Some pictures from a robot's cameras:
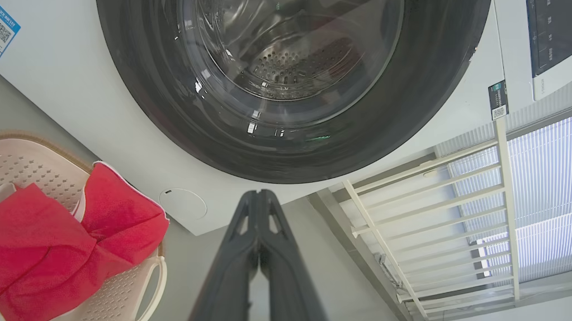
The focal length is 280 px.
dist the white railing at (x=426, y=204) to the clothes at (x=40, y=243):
69.4 inches
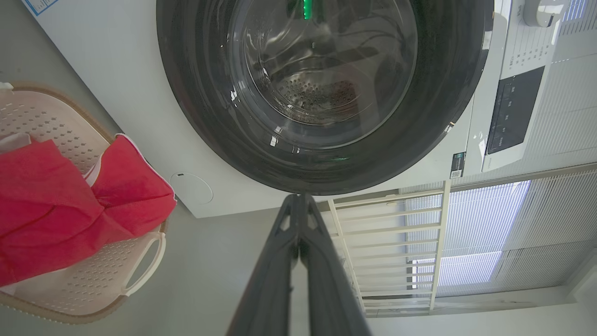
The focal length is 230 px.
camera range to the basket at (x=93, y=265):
12.7 inches
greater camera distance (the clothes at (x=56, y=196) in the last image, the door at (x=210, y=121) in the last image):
the door
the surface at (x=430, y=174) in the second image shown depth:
17.9 inches
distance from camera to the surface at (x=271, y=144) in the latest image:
16.7 inches
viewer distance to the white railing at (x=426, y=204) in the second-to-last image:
65.0 inches
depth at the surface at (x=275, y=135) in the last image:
16.9 inches
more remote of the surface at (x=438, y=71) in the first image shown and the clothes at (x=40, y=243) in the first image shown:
the surface at (x=438, y=71) in the first image shown
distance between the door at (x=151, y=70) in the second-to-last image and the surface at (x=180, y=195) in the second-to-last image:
11.2 inches
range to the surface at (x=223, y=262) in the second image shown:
28.5 inches
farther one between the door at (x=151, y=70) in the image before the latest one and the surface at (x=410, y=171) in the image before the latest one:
the surface at (x=410, y=171) in the image before the latest one
